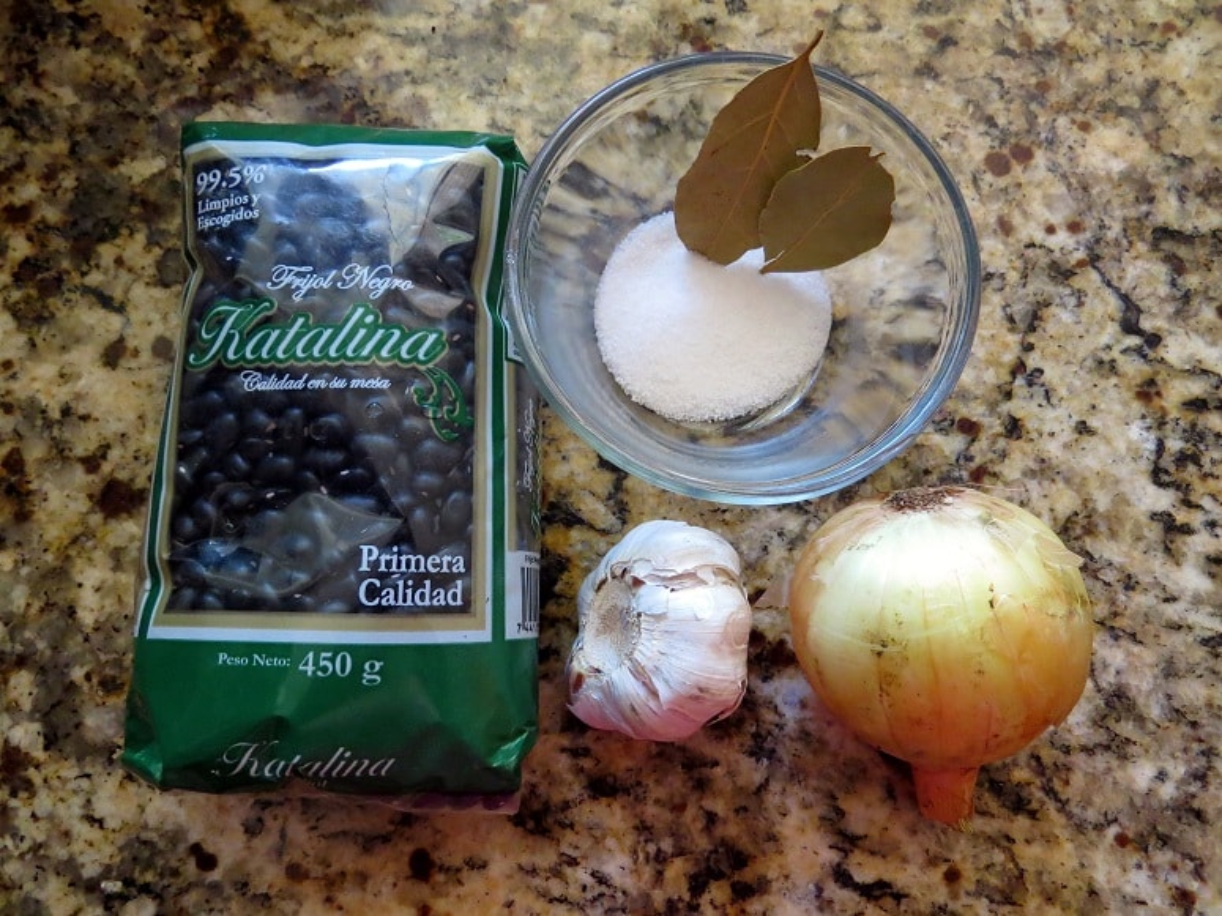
Question: Between the clear glass bowl near 871,289 and the bag of black beans near 341,478, what's the distance? Report lengths in centimetres. Digits only.
Answer: 14.9

Question: Between the surface at 454,106 and the yellow onion near 943,633, what's the distance? Report lengths in centimetres. Digits only.
Answer: 19.9

Question: Between the surface at 212,2 and the surface at 46,260, what's the distance? Report lengths in centimetres. Digits only.
Answer: 8.7

Question: Estimate how far from the lens the clear glass bowl near 871,289 is. Report lengths in centimetres. Digits only.
Answer: 39.0

Question: Which is the more distant of the yellow onion and the surface at 212,2?
Answer: surface at 212,2

Question: Say the depth of the bag of black beans near 341,478. Report lengths in centimetres. Digits only.
Answer: 35.4

Question: does the surface at 46,260 exceed 90 cm in distance from the camera
Reply YES or NO.
Answer: NO

Question: Report the depth value at the surface at 454,106. Report lengths in centimetres. Digits only.
Answer: 41.2

